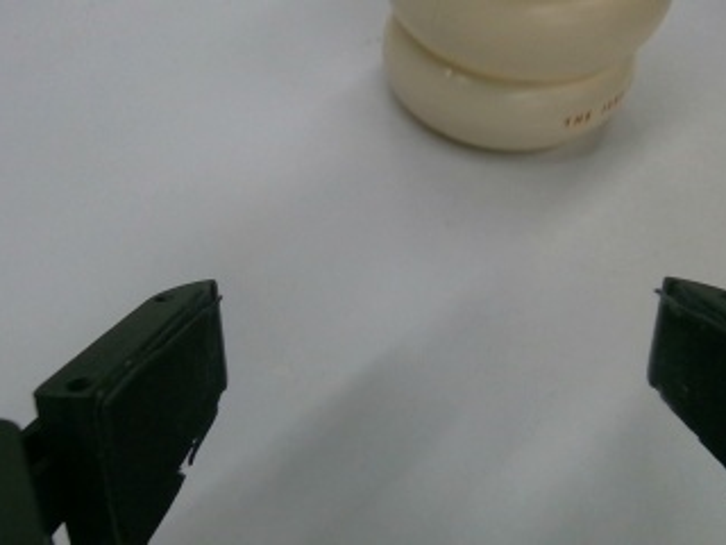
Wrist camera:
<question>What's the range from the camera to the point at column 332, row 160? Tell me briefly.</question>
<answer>The camera is 0.197 meters from the point at column 332, row 160.</answer>
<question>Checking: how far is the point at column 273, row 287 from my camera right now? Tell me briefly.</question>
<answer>I'd say 0.167 meters.</answer>
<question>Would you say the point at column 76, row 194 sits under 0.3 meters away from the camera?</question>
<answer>yes</answer>
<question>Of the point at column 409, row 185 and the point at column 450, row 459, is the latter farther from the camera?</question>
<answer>no</answer>
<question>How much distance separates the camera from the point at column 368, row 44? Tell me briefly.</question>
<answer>Its depth is about 0.237 meters.</answer>
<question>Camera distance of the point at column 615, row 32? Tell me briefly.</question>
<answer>I'd say 0.151 meters.</answer>
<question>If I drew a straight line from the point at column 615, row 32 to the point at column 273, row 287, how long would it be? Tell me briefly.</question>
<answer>0.137 meters or so.</answer>
